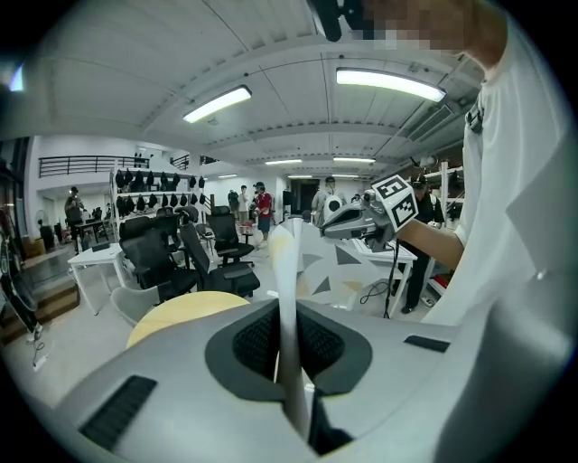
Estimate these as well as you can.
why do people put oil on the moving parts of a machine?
it cuts down friction so the parts move smoothly and wear out more slowly.

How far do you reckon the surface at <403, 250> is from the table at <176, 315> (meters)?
1.97 meters

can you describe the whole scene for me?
it's a wide fisheye view of a big, bright indoor workspace with long ceiling lights, black office chairs, white tables and racks of dark gear. several people are standing around in the background, and someone in a white top is close by on the right. in the foreground, a grey gripper with black pads has something thin and pale between its jaws.

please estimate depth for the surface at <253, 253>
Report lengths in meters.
3.14 meters

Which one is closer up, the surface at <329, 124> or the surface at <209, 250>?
The surface at <329, 124>

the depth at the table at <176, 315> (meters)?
0.46 meters

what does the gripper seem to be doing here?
gripping a thin, pale item

